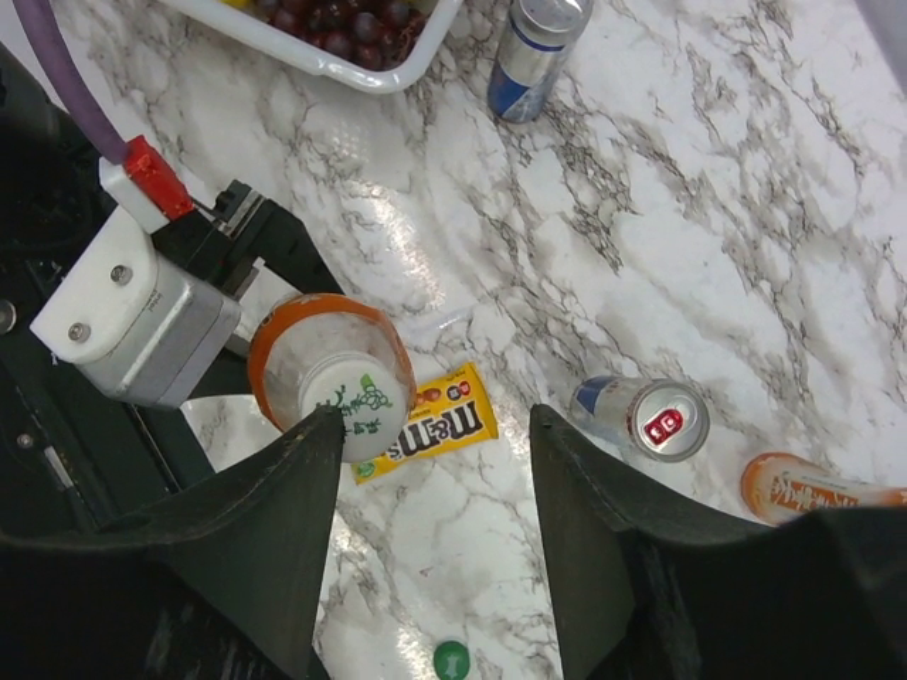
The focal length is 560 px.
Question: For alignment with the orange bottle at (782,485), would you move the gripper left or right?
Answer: right

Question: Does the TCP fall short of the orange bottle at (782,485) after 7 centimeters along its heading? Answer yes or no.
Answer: Yes.

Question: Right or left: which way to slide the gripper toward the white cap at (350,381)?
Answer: left

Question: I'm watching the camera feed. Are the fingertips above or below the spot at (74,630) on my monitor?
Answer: Above.

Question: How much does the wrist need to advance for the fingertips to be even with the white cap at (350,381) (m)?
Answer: 0.024

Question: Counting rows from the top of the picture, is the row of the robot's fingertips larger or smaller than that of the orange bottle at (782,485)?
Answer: Smaller.

